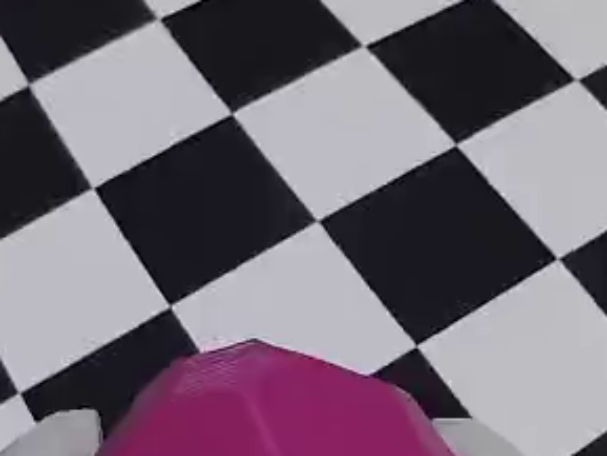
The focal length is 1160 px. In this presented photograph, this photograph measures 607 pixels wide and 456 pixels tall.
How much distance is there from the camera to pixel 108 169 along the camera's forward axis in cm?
14.2

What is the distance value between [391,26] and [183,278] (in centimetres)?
4.6

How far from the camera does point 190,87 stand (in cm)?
14.9

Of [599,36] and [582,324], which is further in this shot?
[599,36]

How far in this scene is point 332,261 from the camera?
13.4 cm

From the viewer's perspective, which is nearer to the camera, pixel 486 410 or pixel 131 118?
pixel 486 410

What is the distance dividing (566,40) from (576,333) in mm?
45

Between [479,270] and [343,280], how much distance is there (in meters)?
0.016

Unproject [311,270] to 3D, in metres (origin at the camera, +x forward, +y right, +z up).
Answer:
(0.133, 0.001, -0.005)

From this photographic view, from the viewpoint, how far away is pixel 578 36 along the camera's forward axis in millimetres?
152

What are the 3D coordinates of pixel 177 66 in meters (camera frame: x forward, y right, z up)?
(0.151, -0.017, 0.021)

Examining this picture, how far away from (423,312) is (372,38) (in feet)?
0.137

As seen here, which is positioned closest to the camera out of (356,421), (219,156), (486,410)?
(356,421)

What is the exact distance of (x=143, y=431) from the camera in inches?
3.47

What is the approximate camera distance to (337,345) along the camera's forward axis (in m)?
0.128

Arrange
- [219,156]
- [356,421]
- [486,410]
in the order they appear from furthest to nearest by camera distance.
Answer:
[219,156], [486,410], [356,421]

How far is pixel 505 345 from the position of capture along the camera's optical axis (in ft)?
0.416

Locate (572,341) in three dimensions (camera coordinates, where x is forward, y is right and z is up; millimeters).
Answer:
(127, 30, -13)

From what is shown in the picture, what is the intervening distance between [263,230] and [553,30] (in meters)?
0.050

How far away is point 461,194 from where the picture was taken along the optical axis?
13.8 cm

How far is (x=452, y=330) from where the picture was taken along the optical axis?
12.8 centimetres

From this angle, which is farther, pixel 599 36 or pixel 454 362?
pixel 599 36
